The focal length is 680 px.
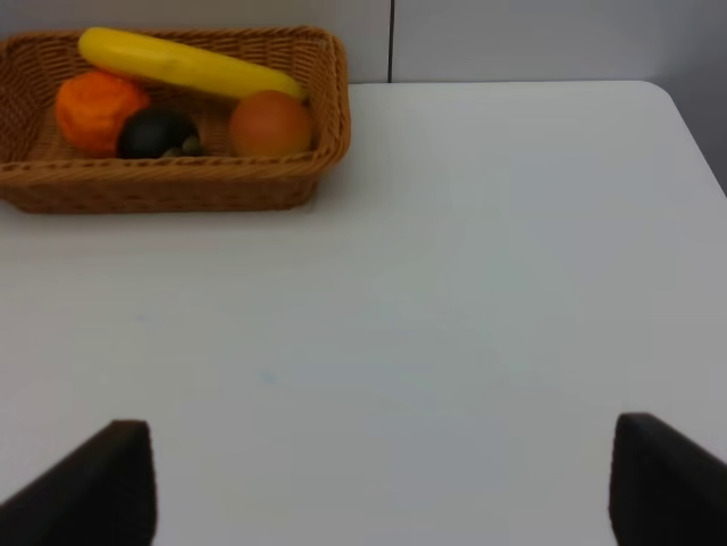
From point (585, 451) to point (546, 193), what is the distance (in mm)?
232

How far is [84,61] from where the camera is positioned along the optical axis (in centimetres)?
59.3

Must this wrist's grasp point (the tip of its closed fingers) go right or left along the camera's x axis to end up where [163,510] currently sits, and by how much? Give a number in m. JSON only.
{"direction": "left", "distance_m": 0.115}

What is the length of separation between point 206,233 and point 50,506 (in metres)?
0.453

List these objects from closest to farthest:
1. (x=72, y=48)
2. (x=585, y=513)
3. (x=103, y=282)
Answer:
(x=585, y=513)
(x=103, y=282)
(x=72, y=48)

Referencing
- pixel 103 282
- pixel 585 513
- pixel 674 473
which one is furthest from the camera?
pixel 103 282

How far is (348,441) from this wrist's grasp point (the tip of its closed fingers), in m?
0.299

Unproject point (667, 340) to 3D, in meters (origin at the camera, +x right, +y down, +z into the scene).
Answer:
(0.205, 0.042, 0.464)

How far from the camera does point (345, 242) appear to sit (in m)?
0.524

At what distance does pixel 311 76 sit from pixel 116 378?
1.013 feet

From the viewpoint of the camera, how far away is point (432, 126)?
625 millimetres

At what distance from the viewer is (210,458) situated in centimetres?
40.4

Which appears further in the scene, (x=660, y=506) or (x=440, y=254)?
(x=440, y=254)

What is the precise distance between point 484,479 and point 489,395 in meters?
0.057

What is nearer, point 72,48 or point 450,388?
point 450,388

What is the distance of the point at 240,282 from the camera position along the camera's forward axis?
496 mm

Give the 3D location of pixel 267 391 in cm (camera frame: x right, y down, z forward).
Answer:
(-6.0, 7.2, 43.5)

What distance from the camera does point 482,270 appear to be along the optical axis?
0.506 meters

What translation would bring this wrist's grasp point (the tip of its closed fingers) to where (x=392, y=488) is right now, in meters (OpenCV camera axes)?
(0.013, 0.089, 0.272)

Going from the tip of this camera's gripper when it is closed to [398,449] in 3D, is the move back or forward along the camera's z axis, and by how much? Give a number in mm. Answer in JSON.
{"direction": "forward", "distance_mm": 288}

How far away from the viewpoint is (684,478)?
94 mm

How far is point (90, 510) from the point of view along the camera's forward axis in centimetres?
9.5

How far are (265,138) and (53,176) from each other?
0.147 meters

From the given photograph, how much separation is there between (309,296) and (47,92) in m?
0.309

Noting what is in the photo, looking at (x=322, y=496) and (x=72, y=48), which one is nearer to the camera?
(x=322, y=496)

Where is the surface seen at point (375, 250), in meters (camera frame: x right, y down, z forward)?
(0.010, -0.021, 0.519)

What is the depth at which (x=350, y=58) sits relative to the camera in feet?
2.114
